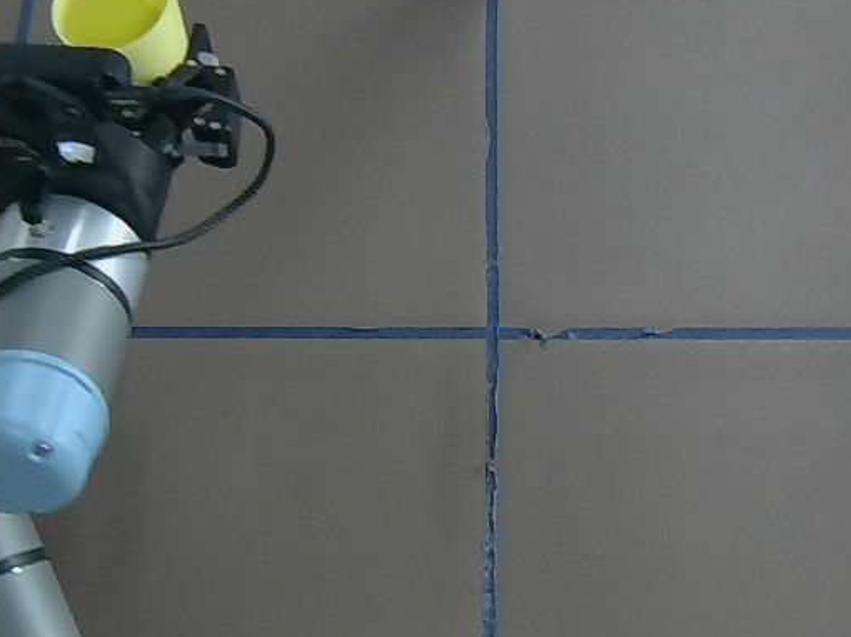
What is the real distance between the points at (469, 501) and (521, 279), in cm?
19.1
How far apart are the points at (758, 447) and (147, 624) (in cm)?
45.7
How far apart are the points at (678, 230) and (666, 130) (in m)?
0.10
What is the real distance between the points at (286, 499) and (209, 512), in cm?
5.6
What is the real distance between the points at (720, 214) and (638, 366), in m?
0.15
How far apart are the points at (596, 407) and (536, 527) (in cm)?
10.6
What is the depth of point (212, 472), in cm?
85.6
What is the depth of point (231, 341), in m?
0.89
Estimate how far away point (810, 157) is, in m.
0.95
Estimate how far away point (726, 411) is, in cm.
87.8
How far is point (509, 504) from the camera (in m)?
0.85
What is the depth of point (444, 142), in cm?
96.2
